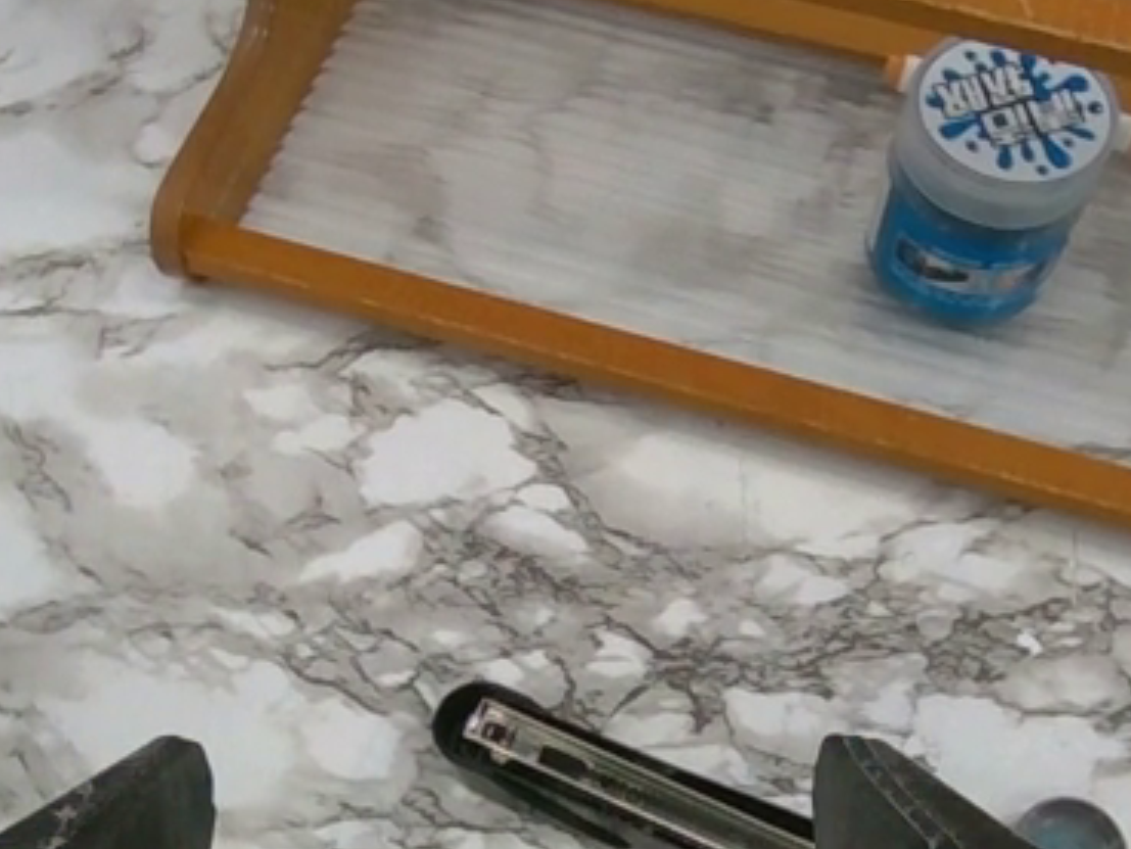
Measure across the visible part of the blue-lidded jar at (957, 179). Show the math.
True size ≈ 6.0 cm
Endpoints: (889, 163), (1080, 210)
Size in pixels = √((1080 - 889)² + (210 - 163)²) = 197 px
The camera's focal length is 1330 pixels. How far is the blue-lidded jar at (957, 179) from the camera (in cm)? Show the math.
Depth = focal length · true size / size in pixels = 1330 · 6.0 / 197 = 40.5 cm
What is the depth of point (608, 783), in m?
0.380
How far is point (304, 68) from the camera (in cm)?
50.2
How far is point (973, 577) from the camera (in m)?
0.434
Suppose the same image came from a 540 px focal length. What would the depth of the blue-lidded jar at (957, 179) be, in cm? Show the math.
Depth = focal length · true size / size in pixels = 540 · 6.0 / 197 = 16.4 cm
